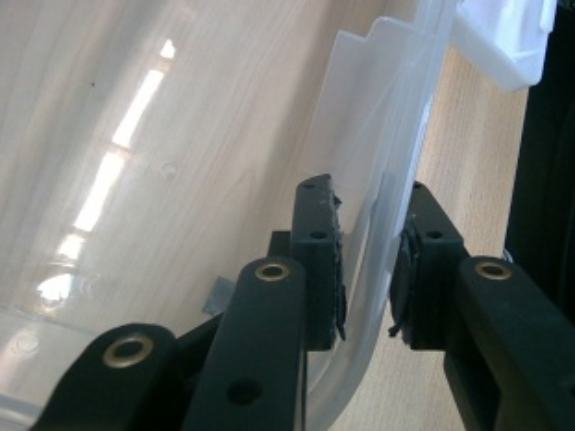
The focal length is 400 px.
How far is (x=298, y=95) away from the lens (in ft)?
0.632

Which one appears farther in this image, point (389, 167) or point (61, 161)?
point (61, 161)

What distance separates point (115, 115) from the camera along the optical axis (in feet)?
0.601

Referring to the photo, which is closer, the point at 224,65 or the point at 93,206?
the point at 93,206

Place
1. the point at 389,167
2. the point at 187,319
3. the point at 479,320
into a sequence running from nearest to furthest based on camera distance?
the point at 479,320, the point at 389,167, the point at 187,319

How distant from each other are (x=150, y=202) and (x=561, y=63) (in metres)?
0.288

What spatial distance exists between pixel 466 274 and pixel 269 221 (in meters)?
0.113

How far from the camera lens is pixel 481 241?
0.596ft

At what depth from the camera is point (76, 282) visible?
0.539ft

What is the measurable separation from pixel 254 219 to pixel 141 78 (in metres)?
0.083

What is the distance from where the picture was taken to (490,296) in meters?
0.064

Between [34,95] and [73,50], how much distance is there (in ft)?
0.087

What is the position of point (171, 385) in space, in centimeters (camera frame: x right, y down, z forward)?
(-1.7, 2.5, 5.9)

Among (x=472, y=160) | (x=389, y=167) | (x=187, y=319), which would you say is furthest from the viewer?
(x=472, y=160)

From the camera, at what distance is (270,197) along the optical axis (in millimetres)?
179

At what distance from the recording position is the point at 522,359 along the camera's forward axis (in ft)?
0.167

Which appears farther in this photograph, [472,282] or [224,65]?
[224,65]

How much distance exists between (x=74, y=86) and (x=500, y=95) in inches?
8.19

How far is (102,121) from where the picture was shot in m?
0.182

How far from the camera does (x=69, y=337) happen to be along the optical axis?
0.522 ft

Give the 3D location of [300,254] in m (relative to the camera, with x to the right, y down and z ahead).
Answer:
(0.003, 0.008, 0.084)

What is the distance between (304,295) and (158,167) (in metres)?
0.128

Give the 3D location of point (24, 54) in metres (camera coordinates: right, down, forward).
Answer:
(-0.115, -0.071, 0.187)
